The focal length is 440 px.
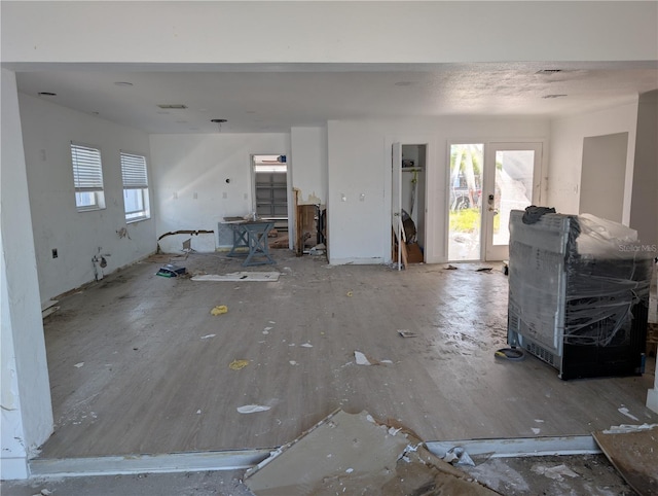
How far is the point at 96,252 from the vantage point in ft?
20.2

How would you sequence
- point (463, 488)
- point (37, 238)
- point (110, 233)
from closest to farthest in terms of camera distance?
point (463, 488) < point (37, 238) < point (110, 233)

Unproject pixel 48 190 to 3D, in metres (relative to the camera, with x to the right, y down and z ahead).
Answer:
(-3.24, -0.66, 5.06)

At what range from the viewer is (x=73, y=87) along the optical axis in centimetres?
428

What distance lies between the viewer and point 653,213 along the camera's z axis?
17.0ft

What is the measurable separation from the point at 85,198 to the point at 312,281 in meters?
3.34

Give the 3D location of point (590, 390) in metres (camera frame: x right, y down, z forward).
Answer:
(1.70, 0.93, 2.85)

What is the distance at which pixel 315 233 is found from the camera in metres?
9.24

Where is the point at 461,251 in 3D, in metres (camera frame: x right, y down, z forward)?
(2.17, 0.06, 7.18)

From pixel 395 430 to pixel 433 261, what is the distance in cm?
498

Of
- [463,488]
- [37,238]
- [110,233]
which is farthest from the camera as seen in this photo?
[110,233]

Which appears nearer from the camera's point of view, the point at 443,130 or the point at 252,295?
the point at 252,295

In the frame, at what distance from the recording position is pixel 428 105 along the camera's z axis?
5543 millimetres

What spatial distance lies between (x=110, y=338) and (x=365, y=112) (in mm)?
4177

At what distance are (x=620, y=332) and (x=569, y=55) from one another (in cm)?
187

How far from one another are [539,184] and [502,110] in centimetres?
167

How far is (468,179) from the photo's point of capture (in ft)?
23.0

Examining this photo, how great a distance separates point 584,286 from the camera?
9.37ft

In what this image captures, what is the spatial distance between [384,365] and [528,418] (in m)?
1.06

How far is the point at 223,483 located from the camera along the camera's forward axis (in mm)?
2131

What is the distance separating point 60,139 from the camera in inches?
209

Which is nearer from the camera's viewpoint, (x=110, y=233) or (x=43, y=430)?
(x=43, y=430)

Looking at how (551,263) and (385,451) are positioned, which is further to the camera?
(551,263)
